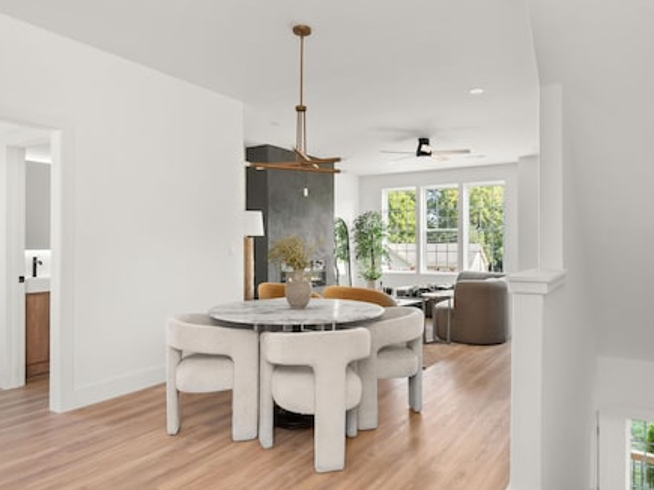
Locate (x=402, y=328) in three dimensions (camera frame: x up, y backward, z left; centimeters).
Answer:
(-55, -348, -50)

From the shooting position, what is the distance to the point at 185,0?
3234 millimetres

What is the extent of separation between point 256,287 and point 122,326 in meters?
3.24

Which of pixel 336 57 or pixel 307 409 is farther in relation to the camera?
pixel 336 57

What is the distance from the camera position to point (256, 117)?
20.0ft

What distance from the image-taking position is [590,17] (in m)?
2.40

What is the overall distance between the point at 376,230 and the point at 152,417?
6.87 meters

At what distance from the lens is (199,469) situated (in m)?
2.84

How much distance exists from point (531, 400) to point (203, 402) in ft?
8.50

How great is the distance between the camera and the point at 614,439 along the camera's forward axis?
4.98 m

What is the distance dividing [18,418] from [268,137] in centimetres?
458

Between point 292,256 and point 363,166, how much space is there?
19.9ft

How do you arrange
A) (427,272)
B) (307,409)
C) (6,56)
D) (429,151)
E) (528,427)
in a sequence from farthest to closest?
(427,272), (429,151), (6,56), (307,409), (528,427)

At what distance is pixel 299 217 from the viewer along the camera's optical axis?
806 centimetres

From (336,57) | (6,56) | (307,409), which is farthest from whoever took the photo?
(336,57)

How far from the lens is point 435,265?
10060 millimetres

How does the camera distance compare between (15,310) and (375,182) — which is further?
(375,182)

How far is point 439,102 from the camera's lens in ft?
17.8

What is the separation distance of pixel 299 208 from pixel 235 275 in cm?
285

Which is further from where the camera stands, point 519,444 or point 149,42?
point 149,42

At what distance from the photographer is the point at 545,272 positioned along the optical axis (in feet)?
8.21

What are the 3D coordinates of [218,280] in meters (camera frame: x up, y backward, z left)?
(-0.34, -5.19, 1.05)

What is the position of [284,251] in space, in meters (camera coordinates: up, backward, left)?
(-0.05, -3.67, 0.29)
